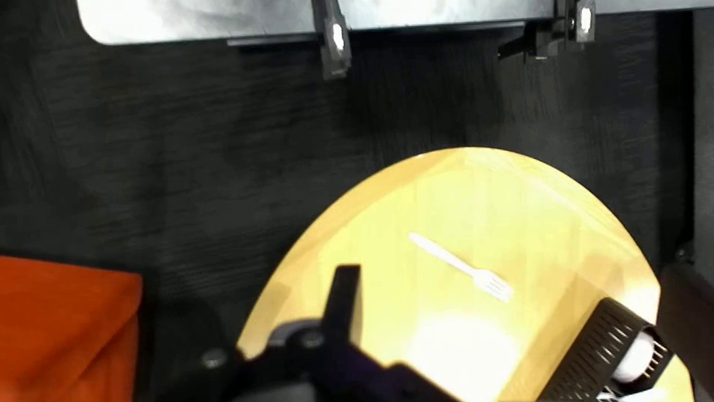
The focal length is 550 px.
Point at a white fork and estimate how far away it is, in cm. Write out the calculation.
Location: (486, 278)
Endpoints: (409, 237), (512, 295)
Size in pixels = √((512 - 409)² + (295 - 237)²) = 118 px
Physical size ≈ 16.4 cm
Distance from the camera = focal length · physical size / size in pixels = 550 · 16.4 / 118 = 76.4 cm
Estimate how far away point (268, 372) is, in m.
0.112
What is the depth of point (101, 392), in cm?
89.0
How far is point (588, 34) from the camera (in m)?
0.439
